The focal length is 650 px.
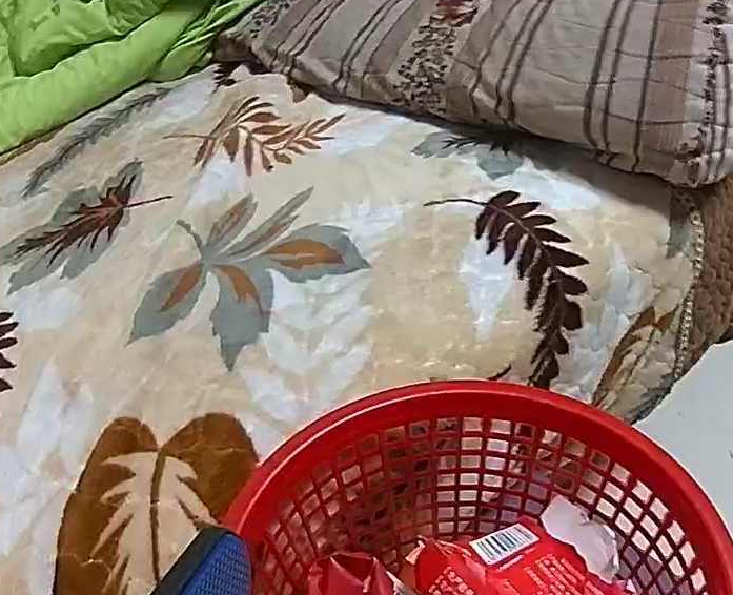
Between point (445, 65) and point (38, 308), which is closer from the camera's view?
point (38, 308)

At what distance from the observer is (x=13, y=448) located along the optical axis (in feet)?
0.95

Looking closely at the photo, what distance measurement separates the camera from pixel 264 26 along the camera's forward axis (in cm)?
70.2

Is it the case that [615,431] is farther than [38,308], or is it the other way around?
[38,308]

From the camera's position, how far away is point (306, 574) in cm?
28.1

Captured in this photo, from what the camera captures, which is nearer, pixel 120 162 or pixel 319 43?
pixel 120 162

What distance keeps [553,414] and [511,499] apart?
0.07 meters

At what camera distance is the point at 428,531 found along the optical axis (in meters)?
0.34

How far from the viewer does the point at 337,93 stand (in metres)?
0.63

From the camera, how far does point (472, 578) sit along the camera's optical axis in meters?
0.25

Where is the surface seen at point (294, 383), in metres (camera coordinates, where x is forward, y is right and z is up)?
(0.328, -0.037, -0.043)

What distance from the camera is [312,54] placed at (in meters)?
0.65

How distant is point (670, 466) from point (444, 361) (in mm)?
135

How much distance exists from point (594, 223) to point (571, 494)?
0.21m

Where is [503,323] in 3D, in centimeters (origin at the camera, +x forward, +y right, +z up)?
(36.6, 7.9, -1.5)

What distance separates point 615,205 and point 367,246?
18.9 centimetres

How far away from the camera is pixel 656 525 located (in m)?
0.26

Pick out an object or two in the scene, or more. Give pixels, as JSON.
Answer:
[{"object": "torn red carton", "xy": [522, 588]}, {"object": "red mesh basket", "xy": [637, 472]}]
